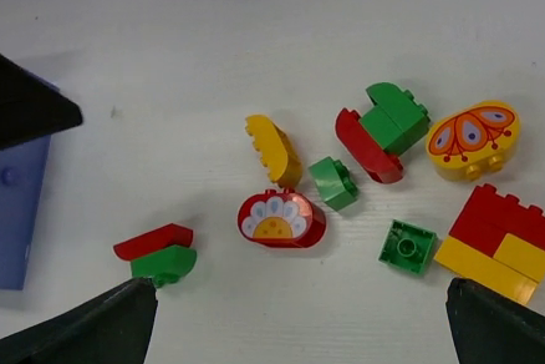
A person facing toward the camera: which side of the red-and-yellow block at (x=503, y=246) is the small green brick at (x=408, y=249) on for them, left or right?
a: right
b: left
a

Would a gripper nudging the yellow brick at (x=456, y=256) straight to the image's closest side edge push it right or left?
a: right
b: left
a

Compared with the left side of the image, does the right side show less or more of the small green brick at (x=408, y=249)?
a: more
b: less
a

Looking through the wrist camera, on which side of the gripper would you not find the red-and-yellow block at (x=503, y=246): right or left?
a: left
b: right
a

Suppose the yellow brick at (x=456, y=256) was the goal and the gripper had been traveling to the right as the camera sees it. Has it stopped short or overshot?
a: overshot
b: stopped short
b

